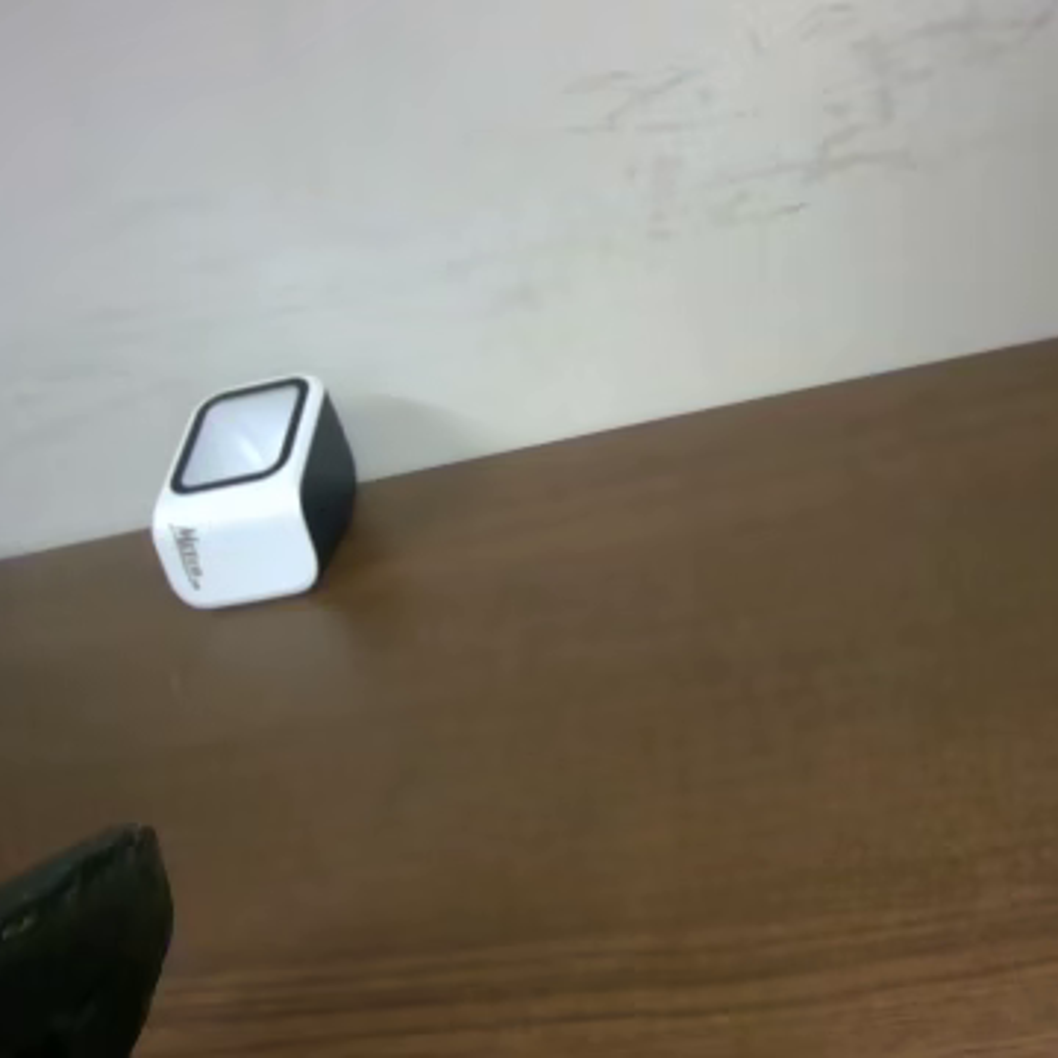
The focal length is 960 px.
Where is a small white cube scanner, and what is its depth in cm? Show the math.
Location: (254, 509)
Endpoints: (154, 513), (353, 473)
Size in pixels = sqrt((353 - 154)^2 + (513 - 473)^2) = 203 px
True size: about 11.6 cm
Depth = focal length * true size / size in pixels = 960 * 11.6 / 203 = 54.9 cm
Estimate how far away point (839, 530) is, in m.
0.460
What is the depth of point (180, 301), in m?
0.595
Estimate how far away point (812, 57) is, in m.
0.522
